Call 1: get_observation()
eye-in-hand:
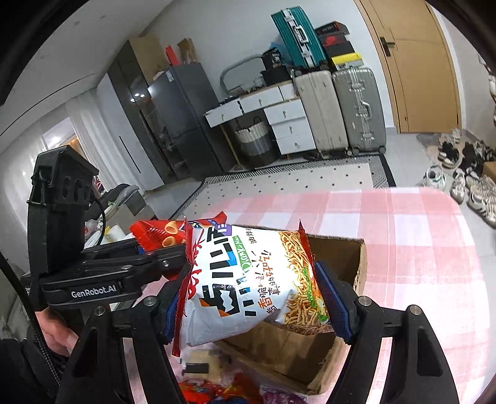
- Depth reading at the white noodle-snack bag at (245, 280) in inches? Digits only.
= 3.7
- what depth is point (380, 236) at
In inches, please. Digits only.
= 11.8
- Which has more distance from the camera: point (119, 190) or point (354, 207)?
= point (119, 190)
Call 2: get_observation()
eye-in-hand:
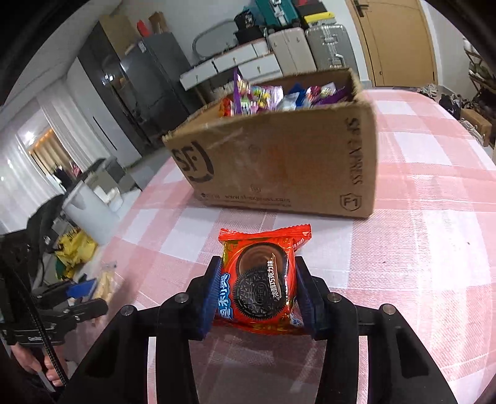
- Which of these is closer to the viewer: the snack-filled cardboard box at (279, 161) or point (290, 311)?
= point (290, 311)
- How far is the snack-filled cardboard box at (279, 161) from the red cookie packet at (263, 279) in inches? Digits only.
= 3.5
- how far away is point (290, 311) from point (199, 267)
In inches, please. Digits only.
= 5.5
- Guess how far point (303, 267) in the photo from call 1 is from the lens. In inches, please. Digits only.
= 4.0
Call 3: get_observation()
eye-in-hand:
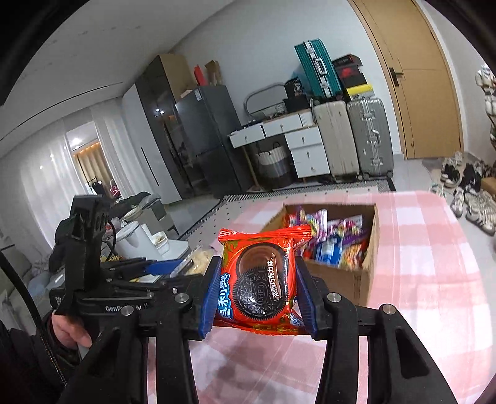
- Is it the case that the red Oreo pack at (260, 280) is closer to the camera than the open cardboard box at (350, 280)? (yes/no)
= yes
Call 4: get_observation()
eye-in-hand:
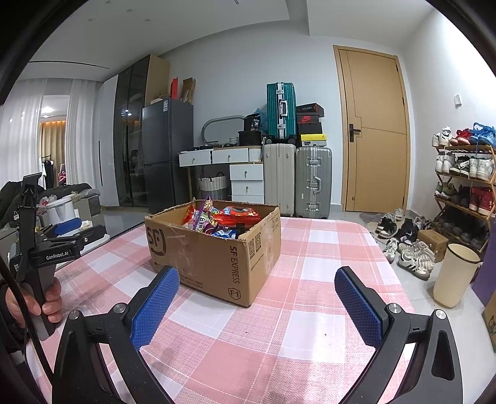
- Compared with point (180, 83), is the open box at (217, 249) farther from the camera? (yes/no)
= no
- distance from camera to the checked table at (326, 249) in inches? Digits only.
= 16.7
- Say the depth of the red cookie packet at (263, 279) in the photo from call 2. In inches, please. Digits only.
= 4.0
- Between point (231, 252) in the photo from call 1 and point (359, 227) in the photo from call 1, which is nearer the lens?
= point (231, 252) in the photo from call 1
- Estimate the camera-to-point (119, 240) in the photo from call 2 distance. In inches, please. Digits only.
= 13.2
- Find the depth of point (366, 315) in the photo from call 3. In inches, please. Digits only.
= 2.6
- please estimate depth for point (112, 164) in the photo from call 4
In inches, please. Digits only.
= 101.1
